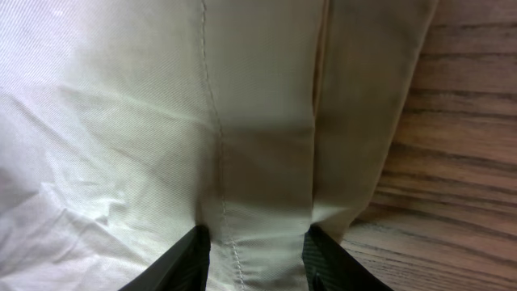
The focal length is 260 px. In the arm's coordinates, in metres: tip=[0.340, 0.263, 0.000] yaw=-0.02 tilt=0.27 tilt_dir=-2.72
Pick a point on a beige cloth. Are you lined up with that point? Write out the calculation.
Beige cloth: pixel (158, 121)
Spot straight below the gripper: (256, 237)
Gap right in the picture ~ -0.034 m
Gap up in the picture ~ 0.041 m
Picture right, in the arm's axes = (cos(yaw), sin(yaw)) = (cos(-0.02), sin(-0.02)) = (1.000, -0.020)
Picture up, in the arm's axes = (-sin(yaw), cos(yaw)) = (0.020, 1.000)
Move = gap right * picture right + gap up * picture up = -0.034 * (1.000, -0.020) + 0.041 * (0.020, 1.000) = (-0.033, 0.042) m
Goal = tip + move = (0.340, 0.263) + (-0.033, 0.042) = (0.307, 0.305) m
Length of the move = sqrt((-0.033)**2 + 0.042**2) = 0.053 m
Lined up (within 0.02 m)? 0.053 >= 0.02, so no
